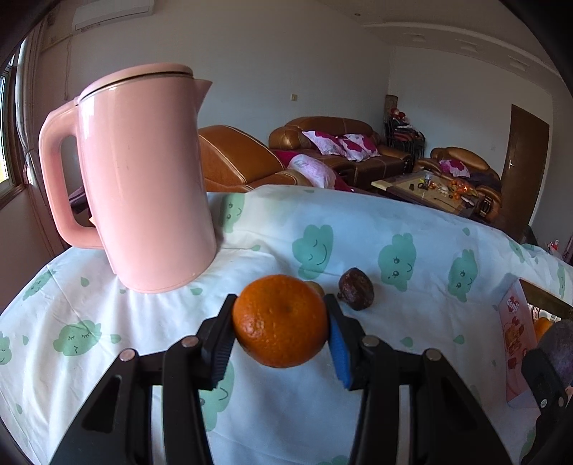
What's the camera-distance offset of the cloud-print cloth near (394,229) beyond the dark brown fruit near (355,289), in millimeters? Reply in plain English. Answer: It's 39 mm farther away.
Report the depth value at the orange tangerine near (280,320). In millimeters, please. Reply in plain English. Answer: That's 87 mm.
If I'm looking through this camera, how far away is the spot at pixel (407,176), in millimeters? Reply in plain English. Answer: 1732 mm or so.
